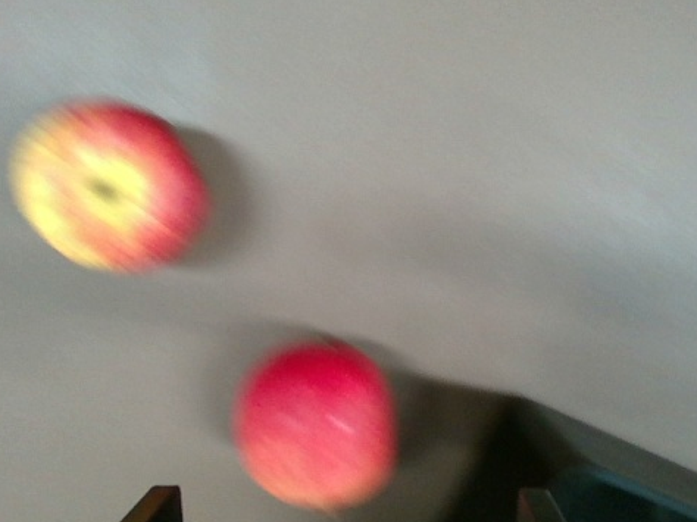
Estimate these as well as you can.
Query: From the camera's view, which side of the apple should you push, left or right, to slide it toward the pomegranate? Answer in JSON.
Result: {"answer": "left"}
Query: If the arm adds an item to the right end of the row formed by the pomegranate and the apple, which one does it go next to, the apple or the pomegranate? Answer in JSON.
Result: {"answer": "the pomegranate"}
